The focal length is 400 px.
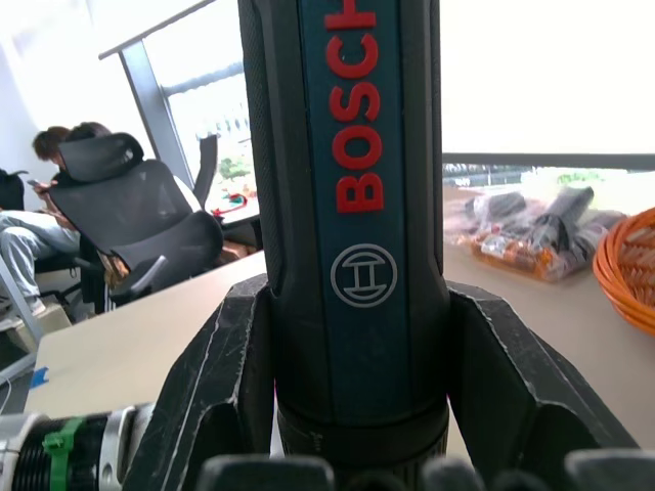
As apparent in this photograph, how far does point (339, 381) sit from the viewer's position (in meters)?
0.07

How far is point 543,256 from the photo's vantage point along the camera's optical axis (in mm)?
464

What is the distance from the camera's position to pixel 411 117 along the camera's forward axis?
0.211 feet

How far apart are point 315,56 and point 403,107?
0.02 meters

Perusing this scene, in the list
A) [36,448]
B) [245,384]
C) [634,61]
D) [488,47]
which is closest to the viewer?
[245,384]

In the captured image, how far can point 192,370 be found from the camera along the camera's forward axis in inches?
2.42

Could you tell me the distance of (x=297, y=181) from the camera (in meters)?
0.07

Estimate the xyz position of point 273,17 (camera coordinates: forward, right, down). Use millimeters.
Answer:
(62, -8, -35)

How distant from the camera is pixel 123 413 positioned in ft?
0.77

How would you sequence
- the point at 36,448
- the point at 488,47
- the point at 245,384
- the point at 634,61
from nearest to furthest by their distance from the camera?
the point at 245,384, the point at 36,448, the point at 634,61, the point at 488,47

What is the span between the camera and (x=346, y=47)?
2.45 inches

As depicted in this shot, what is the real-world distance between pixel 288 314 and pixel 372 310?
0.02m

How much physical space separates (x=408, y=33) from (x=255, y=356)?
0.06m

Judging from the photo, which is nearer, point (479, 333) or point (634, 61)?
point (479, 333)

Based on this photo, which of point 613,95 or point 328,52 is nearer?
point 328,52

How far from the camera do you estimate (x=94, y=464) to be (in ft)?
0.72

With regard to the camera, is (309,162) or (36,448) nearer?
(309,162)

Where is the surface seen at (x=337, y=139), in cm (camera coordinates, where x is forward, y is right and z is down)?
(6.5, 0.2, -1.7)

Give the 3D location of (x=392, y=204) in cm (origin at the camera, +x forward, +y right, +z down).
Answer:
(6.7, 1.1, -0.6)

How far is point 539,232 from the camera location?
0.48 meters

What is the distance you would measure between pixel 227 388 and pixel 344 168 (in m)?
0.04
